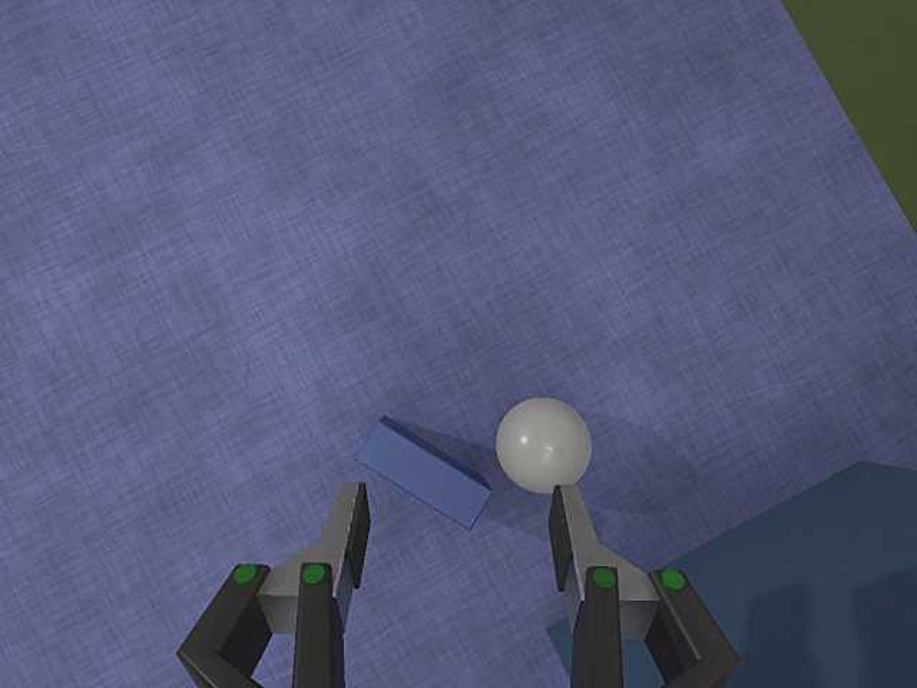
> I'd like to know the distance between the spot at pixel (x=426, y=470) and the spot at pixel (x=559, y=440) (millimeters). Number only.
66
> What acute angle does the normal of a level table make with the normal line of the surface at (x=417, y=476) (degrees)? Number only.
0
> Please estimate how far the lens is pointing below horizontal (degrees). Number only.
84
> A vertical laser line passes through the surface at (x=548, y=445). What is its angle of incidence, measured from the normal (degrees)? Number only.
10
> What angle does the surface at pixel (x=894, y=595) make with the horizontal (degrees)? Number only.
90
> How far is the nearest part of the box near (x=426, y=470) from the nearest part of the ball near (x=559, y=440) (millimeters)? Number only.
11
